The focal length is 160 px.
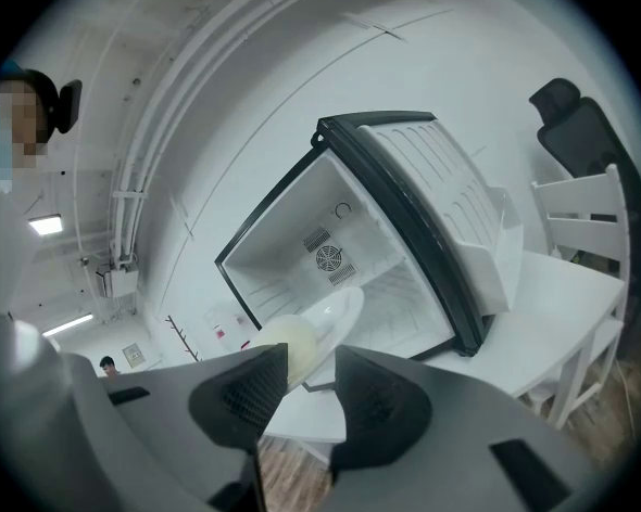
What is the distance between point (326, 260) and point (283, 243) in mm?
159

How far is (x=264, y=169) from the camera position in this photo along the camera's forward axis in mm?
1076

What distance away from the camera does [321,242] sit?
520 millimetres

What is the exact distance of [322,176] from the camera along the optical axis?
323mm

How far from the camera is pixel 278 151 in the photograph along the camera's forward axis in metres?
1.021

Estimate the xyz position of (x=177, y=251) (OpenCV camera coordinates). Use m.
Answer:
(-1.707, -0.075, 1.587)

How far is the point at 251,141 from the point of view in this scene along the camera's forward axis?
1.064 meters

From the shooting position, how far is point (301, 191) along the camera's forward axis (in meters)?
0.333

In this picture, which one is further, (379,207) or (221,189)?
(221,189)

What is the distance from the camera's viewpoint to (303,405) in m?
0.369

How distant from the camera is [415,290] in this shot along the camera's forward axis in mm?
443

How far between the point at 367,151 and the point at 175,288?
2.632 meters

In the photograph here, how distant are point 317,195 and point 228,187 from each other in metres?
1.169

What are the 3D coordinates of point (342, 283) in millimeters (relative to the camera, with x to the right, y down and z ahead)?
(71, 88, 516)

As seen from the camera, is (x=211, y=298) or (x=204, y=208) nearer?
(x=204, y=208)

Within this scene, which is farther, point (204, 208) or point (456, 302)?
point (204, 208)

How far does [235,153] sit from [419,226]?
146.3 cm

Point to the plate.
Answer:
(334, 317)
